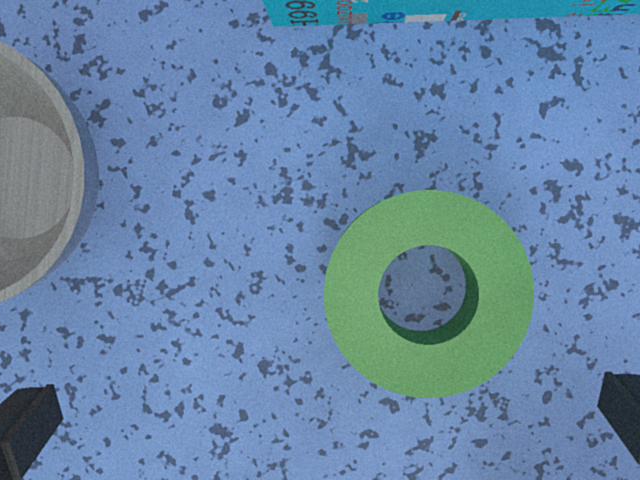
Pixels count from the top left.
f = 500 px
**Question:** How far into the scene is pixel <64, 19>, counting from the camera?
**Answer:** Looks like 18.0 cm.

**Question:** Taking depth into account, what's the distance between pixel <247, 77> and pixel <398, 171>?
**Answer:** Approximately 6.2 cm.

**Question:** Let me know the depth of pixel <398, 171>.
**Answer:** About 17.5 cm from the camera.

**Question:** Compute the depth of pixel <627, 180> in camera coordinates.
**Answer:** 17.0 cm from the camera.

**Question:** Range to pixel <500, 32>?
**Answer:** It's about 17.0 cm away.

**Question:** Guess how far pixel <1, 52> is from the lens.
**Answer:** It's about 14.6 cm away.

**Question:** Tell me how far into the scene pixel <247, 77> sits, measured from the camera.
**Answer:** 17.7 cm or so.

